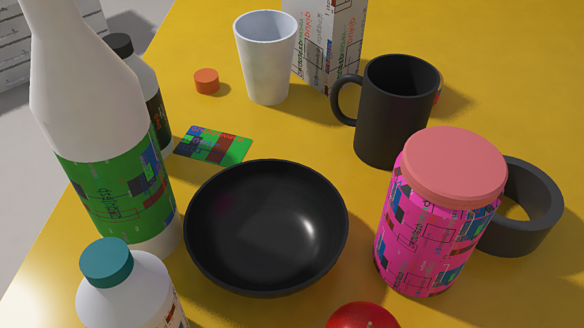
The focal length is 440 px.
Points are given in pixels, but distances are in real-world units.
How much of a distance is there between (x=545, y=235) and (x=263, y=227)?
278 mm

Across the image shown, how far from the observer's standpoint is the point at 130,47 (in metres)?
0.435

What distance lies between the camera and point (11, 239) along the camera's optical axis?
127.8 centimetres

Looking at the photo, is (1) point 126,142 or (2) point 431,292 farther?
(2) point 431,292

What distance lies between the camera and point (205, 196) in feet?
1.446

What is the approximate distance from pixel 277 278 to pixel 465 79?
1.389 feet

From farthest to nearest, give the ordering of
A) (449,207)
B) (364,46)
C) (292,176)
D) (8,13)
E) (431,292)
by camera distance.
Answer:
1. (8,13)
2. (364,46)
3. (292,176)
4. (431,292)
5. (449,207)

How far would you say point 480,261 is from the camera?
1.429 ft

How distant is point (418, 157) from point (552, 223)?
18.1 centimetres

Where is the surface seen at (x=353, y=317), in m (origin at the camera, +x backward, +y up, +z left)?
(-0.334, -0.118, -0.047)

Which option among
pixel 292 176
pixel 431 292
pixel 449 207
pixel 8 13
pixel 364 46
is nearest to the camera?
pixel 449 207

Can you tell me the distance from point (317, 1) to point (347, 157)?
19.5 cm

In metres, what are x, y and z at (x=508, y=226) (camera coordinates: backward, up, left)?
(-0.407, -0.058, -0.202)

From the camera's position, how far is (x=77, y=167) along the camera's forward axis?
0.324 m

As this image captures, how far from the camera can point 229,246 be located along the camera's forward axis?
1.440ft

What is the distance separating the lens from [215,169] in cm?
51.7

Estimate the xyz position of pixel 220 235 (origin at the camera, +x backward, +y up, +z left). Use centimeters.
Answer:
(-44.3, -7.3, 7.3)

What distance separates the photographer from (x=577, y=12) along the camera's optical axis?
30.83 inches

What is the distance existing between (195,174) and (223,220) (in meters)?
0.087

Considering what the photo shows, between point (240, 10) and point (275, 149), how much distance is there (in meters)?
0.359

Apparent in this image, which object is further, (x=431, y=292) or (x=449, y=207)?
(x=431, y=292)

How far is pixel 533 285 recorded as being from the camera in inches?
16.46
